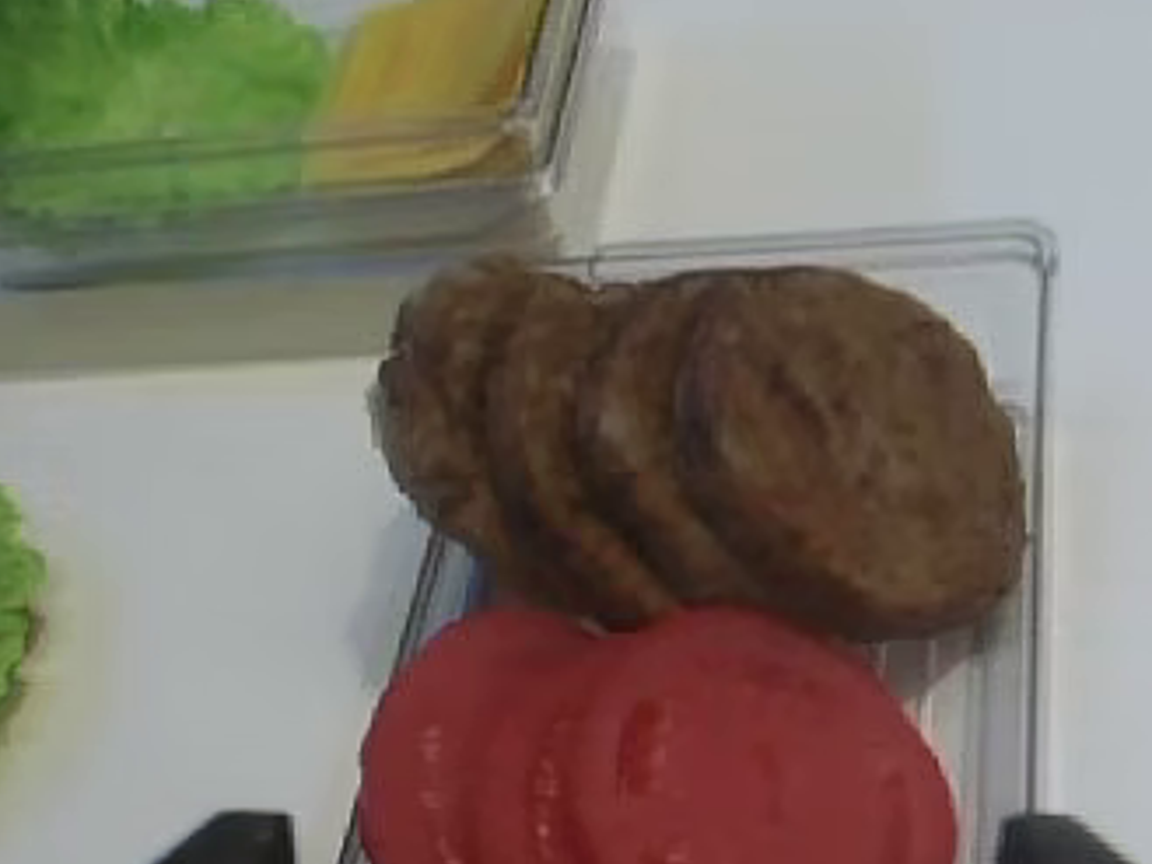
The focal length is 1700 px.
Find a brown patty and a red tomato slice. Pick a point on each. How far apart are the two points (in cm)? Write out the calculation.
Brown patty: pixel (842, 432), depth: about 37.0 cm
Red tomato slice: pixel (765, 813), depth: about 33.5 cm
Difference in the image plane: about 8.1 cm
Depth difference = 37.0 - 33.5 = 3.5 cm
Distance = sqrt(difference in the image plane^2 + depth difference^2) = sqrt(8.1^2 + 3.5^2) = 8.8 cm
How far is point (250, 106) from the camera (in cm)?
51.8
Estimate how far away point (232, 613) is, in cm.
43.7
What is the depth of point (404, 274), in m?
0.468
